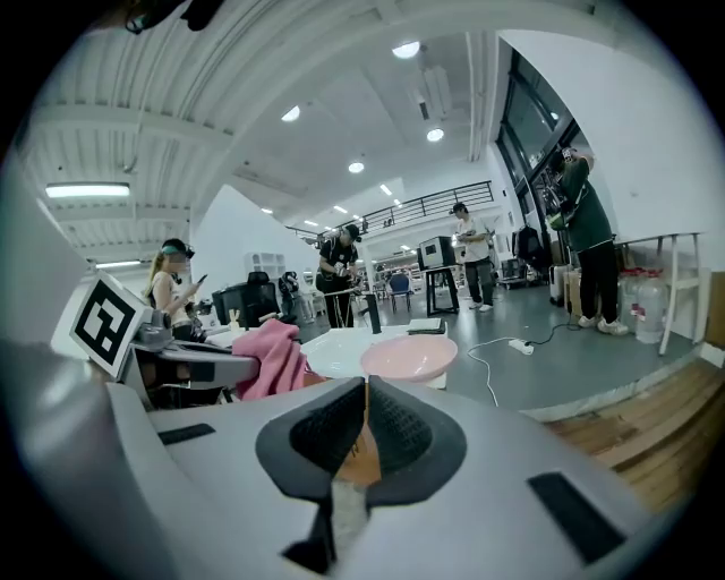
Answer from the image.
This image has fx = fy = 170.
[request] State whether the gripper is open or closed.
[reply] Closed, or nearly so
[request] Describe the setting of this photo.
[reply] It is a large white indoor workspace with ceiling lights, a grey floor and a railed upper level.
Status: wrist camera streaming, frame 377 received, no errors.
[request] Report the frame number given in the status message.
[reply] The status message gives frame number 377.
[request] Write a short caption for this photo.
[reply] A fisheye view past a gripper shows dishes and a pink cloth in a bright room with several people standing around.
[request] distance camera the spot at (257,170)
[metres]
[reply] 3.94 metres.
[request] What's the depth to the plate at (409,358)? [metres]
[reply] 0.48 metres.
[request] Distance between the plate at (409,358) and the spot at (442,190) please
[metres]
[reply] 6.27 metres.
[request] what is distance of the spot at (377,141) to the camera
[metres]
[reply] 4.03 metres.
